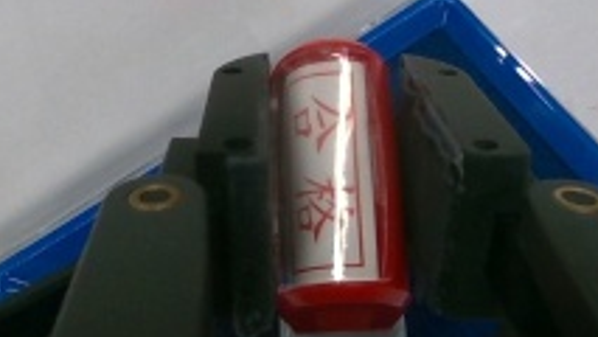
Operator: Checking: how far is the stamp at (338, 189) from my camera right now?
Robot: Around 10.1 cm
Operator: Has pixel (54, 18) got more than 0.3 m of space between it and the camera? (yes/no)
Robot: No
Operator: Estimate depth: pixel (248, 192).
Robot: Around 8.5 cm
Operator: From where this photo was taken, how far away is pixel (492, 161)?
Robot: Around 8.1 cm
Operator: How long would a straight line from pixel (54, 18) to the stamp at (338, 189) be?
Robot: Around 12.3 cm
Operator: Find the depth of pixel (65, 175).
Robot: Around 16.2 cm
